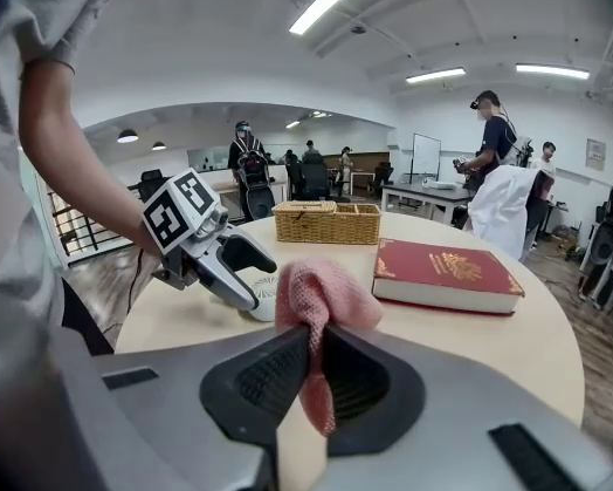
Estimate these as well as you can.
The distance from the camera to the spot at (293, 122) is 455.7 centimeters.
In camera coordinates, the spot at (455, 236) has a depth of 50.7 centimeters.
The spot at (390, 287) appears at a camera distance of 27.0 centimeters.
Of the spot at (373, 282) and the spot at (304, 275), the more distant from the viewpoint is the spot at (373, 282).
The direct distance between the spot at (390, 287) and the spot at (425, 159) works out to 468.5 centimeters.
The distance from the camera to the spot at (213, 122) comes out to 353.3 centimeters.
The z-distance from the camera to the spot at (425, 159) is 344.4 centimeters.
